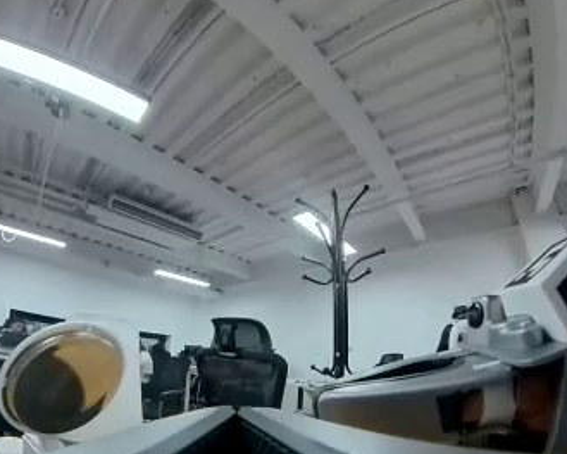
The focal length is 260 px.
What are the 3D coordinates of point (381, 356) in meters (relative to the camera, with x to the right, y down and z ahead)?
(1.376, 1.663, 3.196)

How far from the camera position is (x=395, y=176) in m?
2.71

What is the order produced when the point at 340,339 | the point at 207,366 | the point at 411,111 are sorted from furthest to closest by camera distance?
1. the point at 411,111
2. the point at 207,366
3. the point at 340,339

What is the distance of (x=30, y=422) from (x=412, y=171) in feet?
10.89

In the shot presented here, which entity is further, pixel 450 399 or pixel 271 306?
pixel 271 306

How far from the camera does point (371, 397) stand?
11.3 centimetres

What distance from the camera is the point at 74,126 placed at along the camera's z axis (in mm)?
1809

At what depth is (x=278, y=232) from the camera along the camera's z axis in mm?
3645

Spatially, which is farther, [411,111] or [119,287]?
[119,287]

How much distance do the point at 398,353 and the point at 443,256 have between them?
1.45m

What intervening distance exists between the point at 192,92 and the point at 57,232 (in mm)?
3826

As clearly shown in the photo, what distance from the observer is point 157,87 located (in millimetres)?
1872

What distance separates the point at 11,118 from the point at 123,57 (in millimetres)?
1082

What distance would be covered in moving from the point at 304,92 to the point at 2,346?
4.58 m

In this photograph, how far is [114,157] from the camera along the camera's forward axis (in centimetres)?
207.4

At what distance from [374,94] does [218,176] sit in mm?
1802

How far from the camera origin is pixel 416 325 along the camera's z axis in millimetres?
3311

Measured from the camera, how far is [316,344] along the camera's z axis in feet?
12.51

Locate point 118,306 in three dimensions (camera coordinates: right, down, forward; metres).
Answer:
(-2.947, 1.360, 3.888)

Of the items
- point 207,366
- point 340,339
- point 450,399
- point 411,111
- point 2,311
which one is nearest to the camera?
point 450,399

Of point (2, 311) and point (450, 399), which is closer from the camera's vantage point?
point (450, 399)

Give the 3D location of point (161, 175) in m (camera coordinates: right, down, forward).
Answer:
(-1.196, -0.555, 2.434)

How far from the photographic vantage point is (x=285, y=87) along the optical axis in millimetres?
2007
